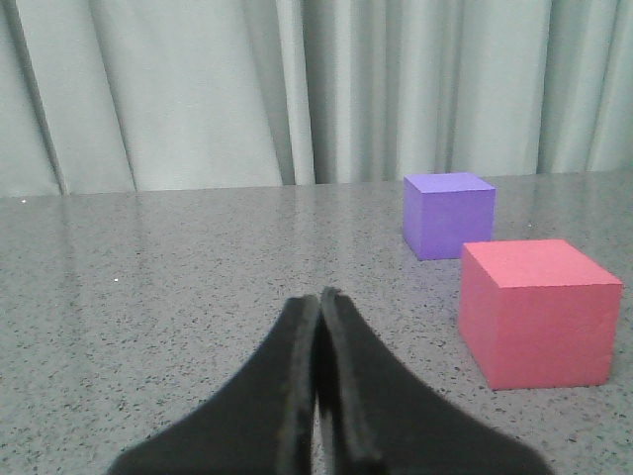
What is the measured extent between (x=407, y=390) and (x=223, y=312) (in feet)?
0.91

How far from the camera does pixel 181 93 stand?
0.61m

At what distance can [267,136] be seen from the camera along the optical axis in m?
0.64

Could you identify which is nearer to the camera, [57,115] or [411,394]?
[411,394]

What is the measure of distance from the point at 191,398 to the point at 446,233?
24.1cm

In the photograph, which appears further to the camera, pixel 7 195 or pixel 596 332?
pixel 7 195

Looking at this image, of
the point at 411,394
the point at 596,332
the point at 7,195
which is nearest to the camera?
the point at 411,394

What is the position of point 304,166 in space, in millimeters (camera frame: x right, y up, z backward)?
(-18, 65, -651)

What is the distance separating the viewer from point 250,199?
1.977 ft

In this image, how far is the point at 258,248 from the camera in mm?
447

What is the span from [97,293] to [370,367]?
34.5 centimetres

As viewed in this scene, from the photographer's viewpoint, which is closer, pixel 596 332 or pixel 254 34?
pixel 596 332

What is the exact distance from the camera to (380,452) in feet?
0.19

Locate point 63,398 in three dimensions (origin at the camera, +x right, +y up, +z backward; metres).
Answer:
(-0.133, -0.096, -0.257)

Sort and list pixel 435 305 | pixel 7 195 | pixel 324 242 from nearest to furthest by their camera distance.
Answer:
pixel 435 305 → pixel 324 242 → pixel 7 195

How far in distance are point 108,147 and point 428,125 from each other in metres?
0.42

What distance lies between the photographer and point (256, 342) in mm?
299

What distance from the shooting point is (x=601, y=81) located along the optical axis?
2.105ft

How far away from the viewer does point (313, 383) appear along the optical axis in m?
0.09

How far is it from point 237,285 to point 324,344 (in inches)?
11.23

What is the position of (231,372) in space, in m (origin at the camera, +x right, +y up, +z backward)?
(-0.048, -0.087, -0.271)

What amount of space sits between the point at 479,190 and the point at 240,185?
14.04 inches

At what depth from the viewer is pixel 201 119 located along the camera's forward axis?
0.63 meters
